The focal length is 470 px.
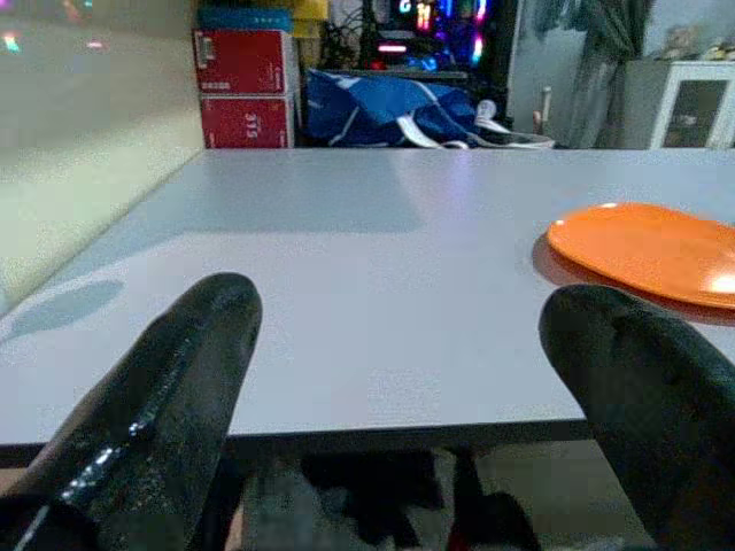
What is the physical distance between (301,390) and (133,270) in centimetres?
20.6

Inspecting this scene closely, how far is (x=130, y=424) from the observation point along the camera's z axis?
0.057 metres

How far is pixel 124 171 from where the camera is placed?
542 millimetres

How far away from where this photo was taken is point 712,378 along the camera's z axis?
0.063 metres

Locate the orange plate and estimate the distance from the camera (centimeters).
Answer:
(648,249), 43.5 centimeters

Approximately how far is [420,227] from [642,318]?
40.7cm

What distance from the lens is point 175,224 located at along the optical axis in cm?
46.9

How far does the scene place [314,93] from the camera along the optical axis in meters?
0.931

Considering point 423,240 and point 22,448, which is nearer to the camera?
point 22,448

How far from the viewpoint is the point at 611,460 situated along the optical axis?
0.083m

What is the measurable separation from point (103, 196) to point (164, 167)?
18.7cm

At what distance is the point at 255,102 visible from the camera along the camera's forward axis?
827 millimetres

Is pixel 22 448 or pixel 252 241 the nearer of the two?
pixel 22 448

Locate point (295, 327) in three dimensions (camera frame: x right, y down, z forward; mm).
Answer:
(-48, 36, 307)

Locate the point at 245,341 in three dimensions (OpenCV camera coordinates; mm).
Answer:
(-25, 14, 93)

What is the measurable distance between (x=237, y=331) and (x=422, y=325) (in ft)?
0.767

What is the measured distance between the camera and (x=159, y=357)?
6.6cm

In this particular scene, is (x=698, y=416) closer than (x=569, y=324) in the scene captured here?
Yes
